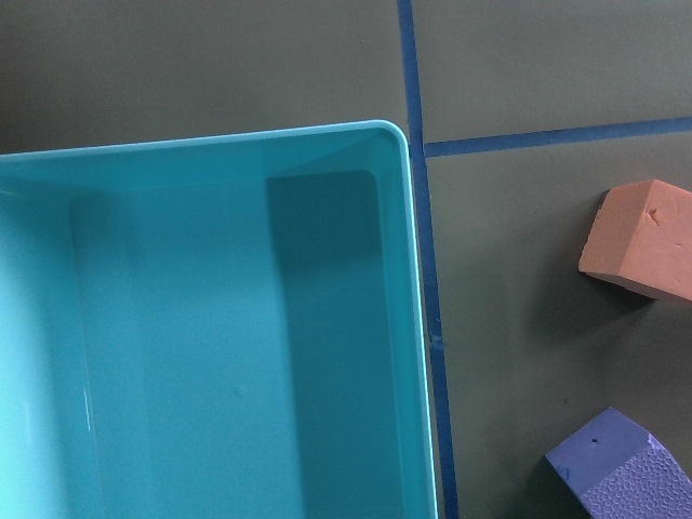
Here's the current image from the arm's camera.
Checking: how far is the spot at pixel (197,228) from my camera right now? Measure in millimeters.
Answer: Approx. 358 mm.
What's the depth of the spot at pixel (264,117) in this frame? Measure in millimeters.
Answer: Approx. 355 mm.
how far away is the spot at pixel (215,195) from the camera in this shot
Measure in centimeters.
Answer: Approx. 35.7 cm.
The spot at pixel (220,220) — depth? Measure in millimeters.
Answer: Approx. 358 mm.
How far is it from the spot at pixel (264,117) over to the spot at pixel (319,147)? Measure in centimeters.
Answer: Approx. 9.1 cm.
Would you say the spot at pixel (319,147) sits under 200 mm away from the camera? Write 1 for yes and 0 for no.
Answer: 0
